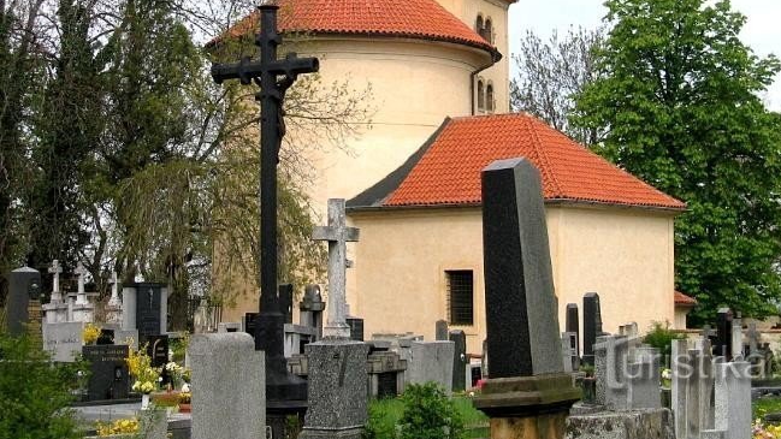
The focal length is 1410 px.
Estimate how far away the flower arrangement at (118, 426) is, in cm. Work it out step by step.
Edges: (96, 428), (139, 425)
True size ≈ 33.7 cm
Size in pixels = sqrt((139 - 96)^2 + (428 - 425)^2) = 43 px
Distance = focal length * true size / size in pixels = 1410 * 33.7 / 43 = 1105.0 cm
